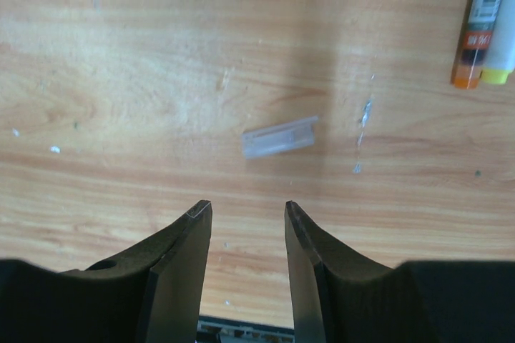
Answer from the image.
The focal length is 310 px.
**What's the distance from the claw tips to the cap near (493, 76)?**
The cap near (493, 76) is 127 mm away.

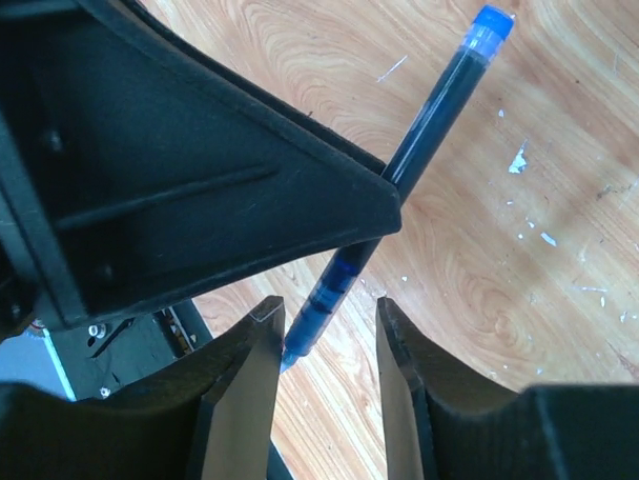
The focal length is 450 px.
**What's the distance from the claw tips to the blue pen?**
The blue pen is 94 mm away.

